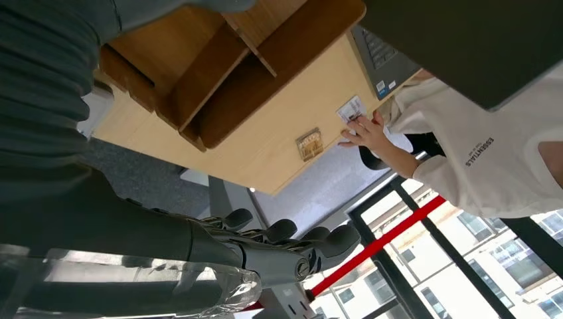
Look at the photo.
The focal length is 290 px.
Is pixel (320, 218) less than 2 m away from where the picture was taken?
no
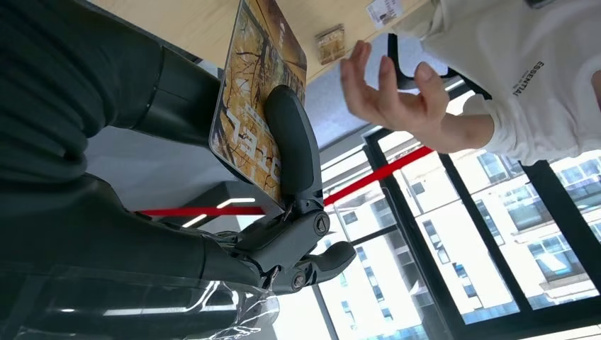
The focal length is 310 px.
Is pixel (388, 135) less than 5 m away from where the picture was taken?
yes
